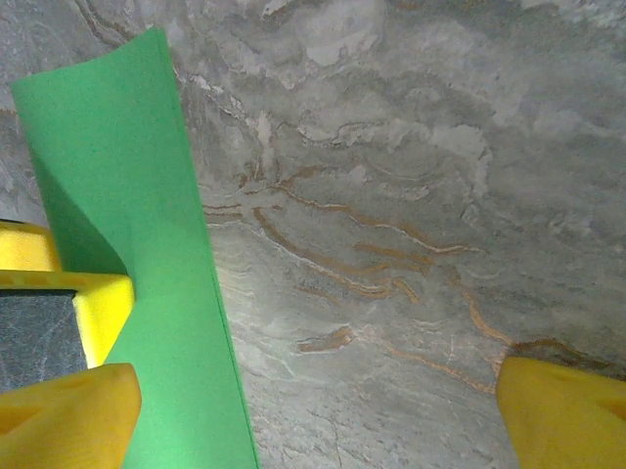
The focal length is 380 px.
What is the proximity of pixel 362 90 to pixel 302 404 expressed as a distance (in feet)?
0.35

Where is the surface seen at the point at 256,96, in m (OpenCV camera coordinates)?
(-0.018, -0.044, 0.120)

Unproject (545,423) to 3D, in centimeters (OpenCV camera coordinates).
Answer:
(4.7, 3.8, 7.6)

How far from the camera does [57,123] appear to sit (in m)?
0.19

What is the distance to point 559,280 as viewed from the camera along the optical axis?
0.08 m

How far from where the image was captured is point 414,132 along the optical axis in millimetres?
94

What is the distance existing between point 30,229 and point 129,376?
0.504 ft

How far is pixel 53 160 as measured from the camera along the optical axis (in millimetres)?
199

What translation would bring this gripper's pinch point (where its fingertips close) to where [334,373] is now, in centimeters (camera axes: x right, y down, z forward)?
(0.5, 1.1, 3.3)

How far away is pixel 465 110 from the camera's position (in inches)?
3.42

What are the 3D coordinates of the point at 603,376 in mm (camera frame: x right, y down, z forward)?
(63, 31, 82)

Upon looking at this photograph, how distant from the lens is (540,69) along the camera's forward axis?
0.253 feet

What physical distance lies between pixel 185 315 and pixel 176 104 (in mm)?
87

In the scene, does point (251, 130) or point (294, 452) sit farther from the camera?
point (294, 452)

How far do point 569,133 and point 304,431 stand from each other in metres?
0.13

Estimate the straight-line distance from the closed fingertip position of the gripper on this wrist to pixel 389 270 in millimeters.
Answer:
35

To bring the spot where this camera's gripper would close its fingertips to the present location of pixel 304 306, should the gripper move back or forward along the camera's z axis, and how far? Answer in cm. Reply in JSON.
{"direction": "forward", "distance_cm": 3.4}

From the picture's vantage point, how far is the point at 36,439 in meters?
0.06

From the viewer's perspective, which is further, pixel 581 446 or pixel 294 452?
pixel 294 452

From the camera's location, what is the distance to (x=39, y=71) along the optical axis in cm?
19.7

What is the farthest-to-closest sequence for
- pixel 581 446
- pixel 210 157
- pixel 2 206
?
pixel 2 206, pixel 210 157, pixel 581 446

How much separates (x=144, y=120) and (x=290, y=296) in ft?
0.31

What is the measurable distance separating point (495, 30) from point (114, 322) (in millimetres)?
163

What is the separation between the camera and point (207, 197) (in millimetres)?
143

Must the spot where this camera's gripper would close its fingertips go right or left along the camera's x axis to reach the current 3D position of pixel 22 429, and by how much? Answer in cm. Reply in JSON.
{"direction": "left", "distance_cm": 5.0}

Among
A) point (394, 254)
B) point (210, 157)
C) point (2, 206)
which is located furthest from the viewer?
point (2, 206)

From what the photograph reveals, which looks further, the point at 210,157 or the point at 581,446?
the point at 210,157
